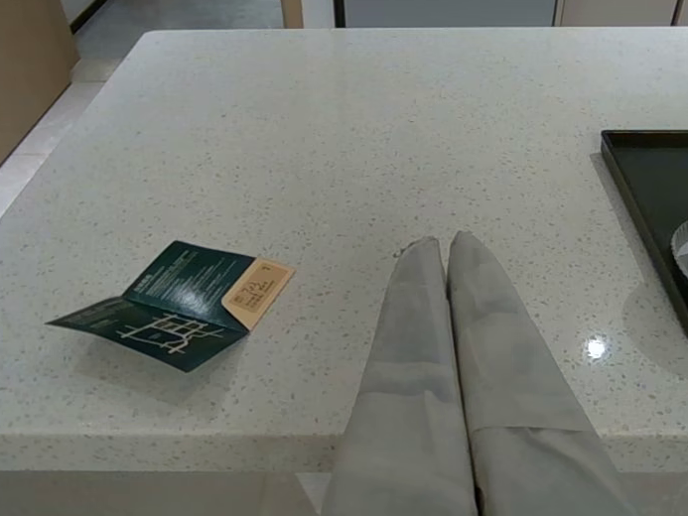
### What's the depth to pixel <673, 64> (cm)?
71.5 cm

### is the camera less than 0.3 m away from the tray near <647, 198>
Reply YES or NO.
NO

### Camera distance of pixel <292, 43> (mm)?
802 mm

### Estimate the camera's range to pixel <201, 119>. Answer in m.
0.655 m

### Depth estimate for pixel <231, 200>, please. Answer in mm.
537 mm

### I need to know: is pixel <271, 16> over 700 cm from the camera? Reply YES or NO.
NO

